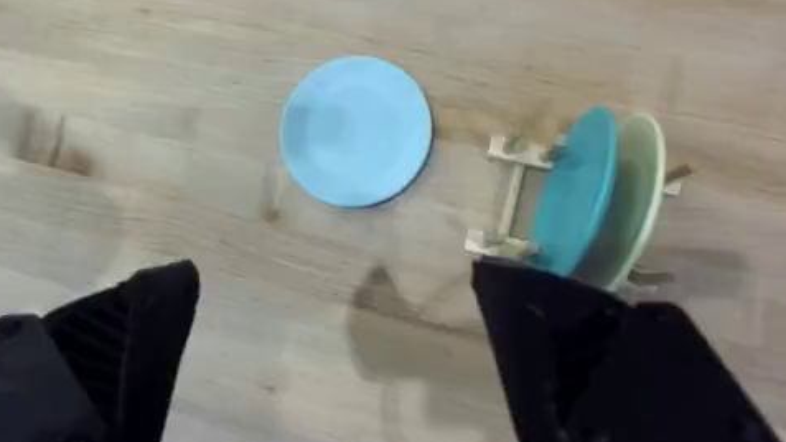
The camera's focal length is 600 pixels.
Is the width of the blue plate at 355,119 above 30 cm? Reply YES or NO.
NO
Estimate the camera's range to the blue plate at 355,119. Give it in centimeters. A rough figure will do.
~45 cm
